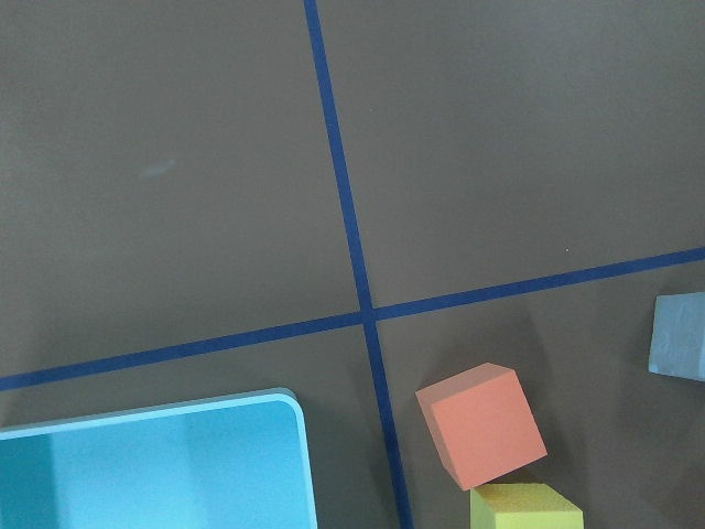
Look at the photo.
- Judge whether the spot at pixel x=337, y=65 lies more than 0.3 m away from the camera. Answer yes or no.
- Yes.
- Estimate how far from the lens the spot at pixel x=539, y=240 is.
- Approximately 41.6 cm.
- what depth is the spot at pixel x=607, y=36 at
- Approximately 43.5 cm.
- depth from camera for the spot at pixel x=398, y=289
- Approximately 40.6 cm.
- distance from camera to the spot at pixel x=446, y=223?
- Approximately 41.2 cm.
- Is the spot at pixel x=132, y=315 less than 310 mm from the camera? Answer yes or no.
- No.
